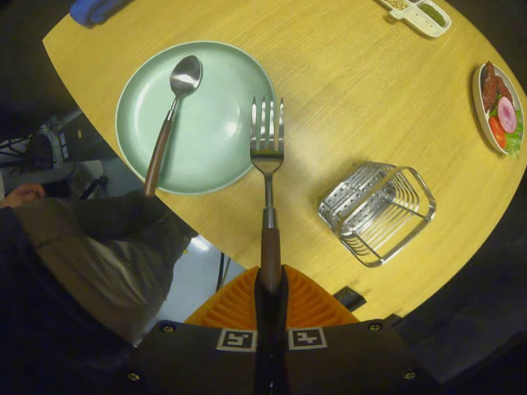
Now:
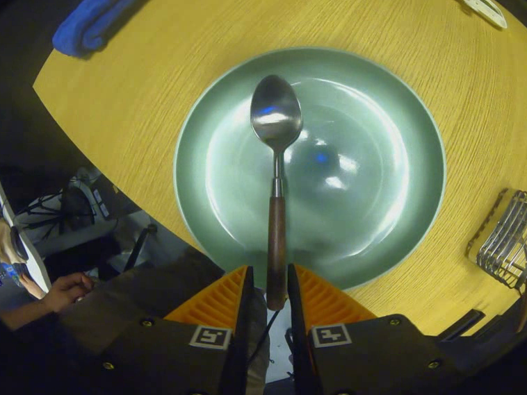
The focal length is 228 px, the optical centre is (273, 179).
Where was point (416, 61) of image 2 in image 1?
[297, 56]
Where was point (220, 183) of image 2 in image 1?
[143, 116]
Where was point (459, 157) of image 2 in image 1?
[311, 125]
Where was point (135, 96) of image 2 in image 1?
[115, 60]
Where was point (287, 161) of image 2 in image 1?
[183, 108]
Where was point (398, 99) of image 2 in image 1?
[261, 78]
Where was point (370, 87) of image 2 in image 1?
[246, 69]
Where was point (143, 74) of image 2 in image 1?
[124, 46]
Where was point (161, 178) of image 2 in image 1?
[114, 112]
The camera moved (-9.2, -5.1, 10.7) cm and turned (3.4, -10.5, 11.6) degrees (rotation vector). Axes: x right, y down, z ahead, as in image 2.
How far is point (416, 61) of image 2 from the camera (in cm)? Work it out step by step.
Match in image 1: (297, 56)
Lens distortion: too large to triangulate
Depth ~ 15.4 cm
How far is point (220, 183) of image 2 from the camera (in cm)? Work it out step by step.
Match in image 1: (143, 116)
Lens distortion: too large to triangulate
Depth ~ 17.9 cm
